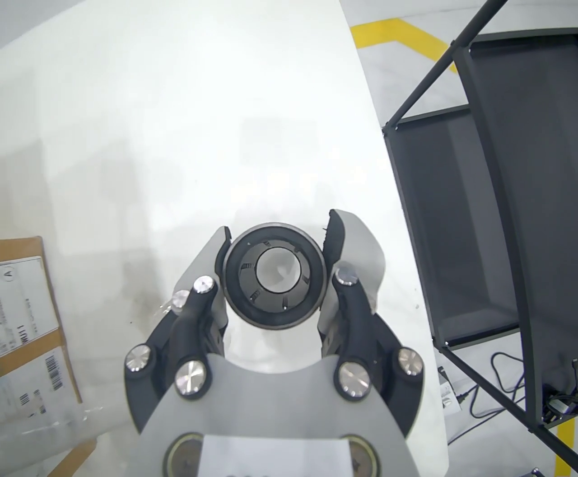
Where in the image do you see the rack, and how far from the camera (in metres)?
[487, 203], 0.741 metres

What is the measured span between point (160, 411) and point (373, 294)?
8.1cm

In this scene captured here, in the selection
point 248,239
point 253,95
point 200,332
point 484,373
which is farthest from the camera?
point 484,373

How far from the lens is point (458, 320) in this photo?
0.736 metres

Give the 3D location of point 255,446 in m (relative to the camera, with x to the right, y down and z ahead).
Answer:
(-0.006, 0.049, 0.045)

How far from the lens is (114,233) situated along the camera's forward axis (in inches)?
7.76

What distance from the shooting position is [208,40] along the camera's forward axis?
0.188 m

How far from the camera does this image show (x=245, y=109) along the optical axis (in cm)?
18.8

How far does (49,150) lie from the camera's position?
0.653ft

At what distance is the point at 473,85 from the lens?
0.388 meters

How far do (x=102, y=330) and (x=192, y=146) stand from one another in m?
0.197

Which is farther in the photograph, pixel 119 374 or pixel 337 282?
pixel 119 374

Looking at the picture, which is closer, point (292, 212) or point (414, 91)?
point (292, 212)

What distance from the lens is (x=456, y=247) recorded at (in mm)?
748

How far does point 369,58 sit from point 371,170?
984 millimetres

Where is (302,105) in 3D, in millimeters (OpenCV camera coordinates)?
(18, -109, 185)

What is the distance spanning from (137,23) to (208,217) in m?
0.207

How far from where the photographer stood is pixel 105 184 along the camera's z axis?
0.197 metres

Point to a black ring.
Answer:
[276,282]
